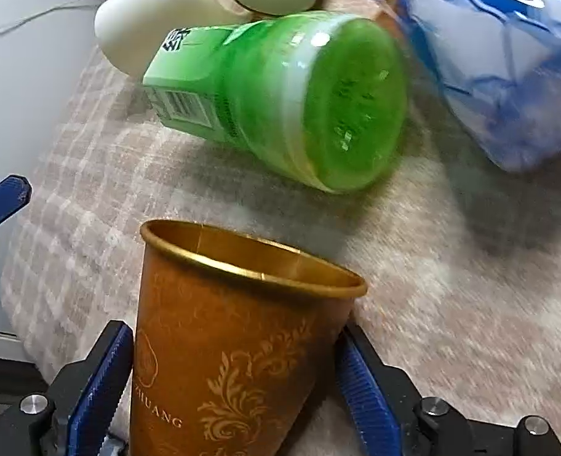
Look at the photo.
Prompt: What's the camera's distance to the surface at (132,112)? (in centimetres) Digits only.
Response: 27.0

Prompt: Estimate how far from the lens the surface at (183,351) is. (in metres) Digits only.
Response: 0.087

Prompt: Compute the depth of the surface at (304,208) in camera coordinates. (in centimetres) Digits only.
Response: 16.0

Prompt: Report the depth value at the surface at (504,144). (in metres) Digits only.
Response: 0.095

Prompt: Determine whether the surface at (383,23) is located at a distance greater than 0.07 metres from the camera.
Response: yes

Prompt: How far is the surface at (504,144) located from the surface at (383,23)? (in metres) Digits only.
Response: 0.109

